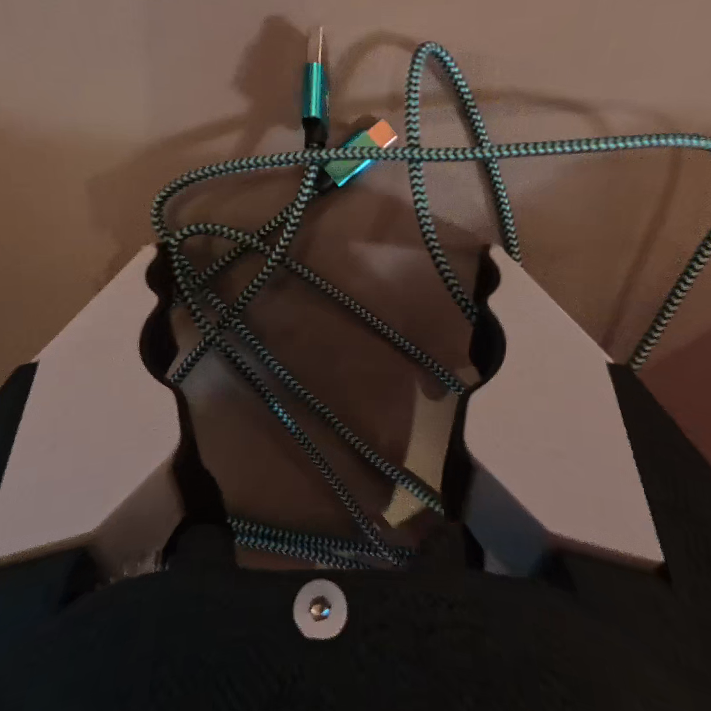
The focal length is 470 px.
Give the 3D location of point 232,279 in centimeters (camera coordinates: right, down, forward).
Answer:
(-4.1, -2.7, 14.8)

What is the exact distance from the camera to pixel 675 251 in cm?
15.5

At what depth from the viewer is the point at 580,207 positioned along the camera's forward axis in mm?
150

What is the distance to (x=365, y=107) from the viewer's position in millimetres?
137

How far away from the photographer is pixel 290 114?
0.136 meters

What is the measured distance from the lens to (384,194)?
14.4cm

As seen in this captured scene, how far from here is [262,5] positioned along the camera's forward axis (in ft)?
0.416

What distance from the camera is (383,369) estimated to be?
159 mm

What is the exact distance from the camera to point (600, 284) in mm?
156

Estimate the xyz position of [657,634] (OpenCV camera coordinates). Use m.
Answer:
(0.033, 0.029, 0.060)

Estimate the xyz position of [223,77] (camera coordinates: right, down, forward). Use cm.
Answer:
(-4.2, -8.8, 13.2)

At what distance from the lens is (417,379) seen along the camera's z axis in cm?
16.1
